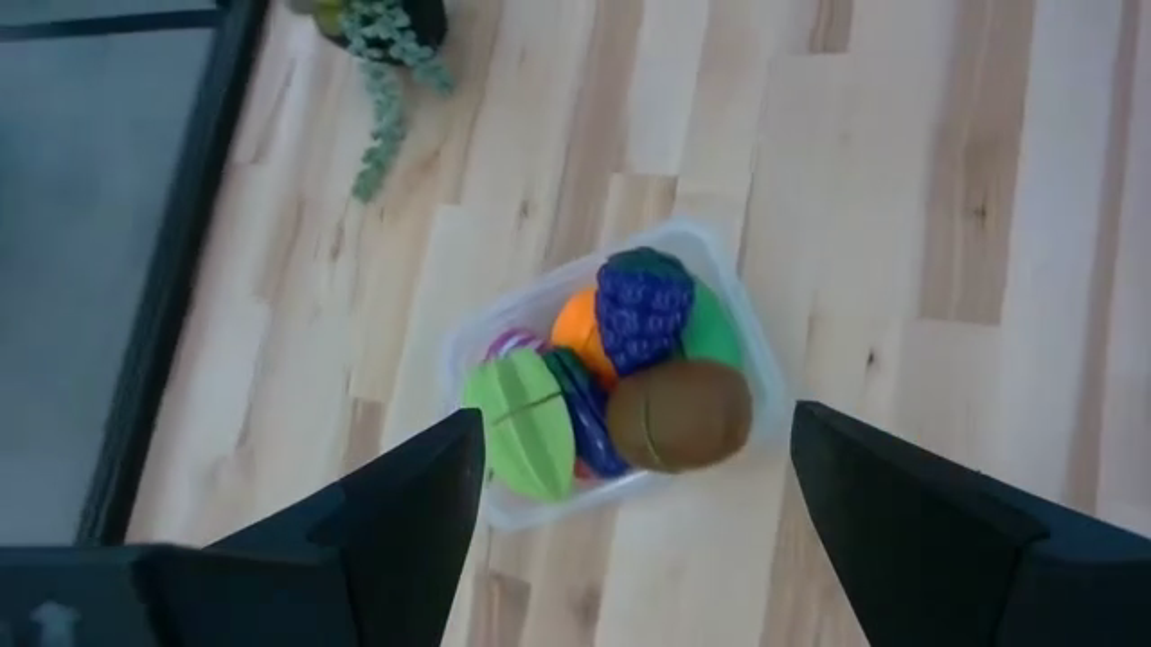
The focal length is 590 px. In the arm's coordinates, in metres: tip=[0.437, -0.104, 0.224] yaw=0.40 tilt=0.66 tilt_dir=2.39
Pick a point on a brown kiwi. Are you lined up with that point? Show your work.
Brown kiwi: at (680, 403)
Spot straight below the gripper: (711, 456)
Offset right in the image ≈ -0.012 m
Offset up in the image ≈ 0.023 m
Image right, in the arm's axes = (cos(yaw), sin(yaw)) = (cos(0.40), sin(0.40)) = (0.921, 0.389)
Image up, in the arm's axes = (-sin(yaw), cos(yaw)) = (-0.389, 0.921)
Move = offset right × image right + offset up × image up = -0.012 × (0.921, 0.389) + 0.023 × (-0.389, 0.921) = (-0.020, 0.017) m
Target = tip + move = (0.437, -0.104) + (-0.020, 0.017) = (0.417, -0.087) m
Length of the move = √((-0.020)² + 0.017²) = 0.026 m
Lined up (within 0.02 m)? 0.026 ≥ 0.02, so no
